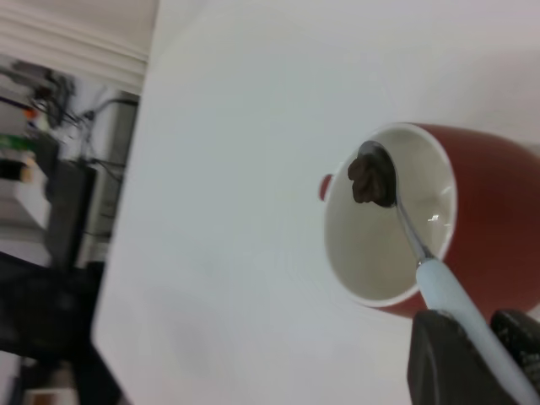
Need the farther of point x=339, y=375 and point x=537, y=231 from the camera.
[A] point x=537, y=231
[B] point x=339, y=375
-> [B] point x=339, y=375
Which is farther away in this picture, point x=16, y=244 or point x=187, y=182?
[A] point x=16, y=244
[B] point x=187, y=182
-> [A] point x=16, y=244
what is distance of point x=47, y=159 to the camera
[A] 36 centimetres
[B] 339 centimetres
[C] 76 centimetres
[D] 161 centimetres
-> [D] 161 centimetres
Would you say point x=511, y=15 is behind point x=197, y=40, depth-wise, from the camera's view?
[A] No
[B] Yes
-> [A] No
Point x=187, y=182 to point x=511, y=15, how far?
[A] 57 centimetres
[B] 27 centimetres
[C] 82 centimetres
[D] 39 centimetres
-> [D] 39 centimetres
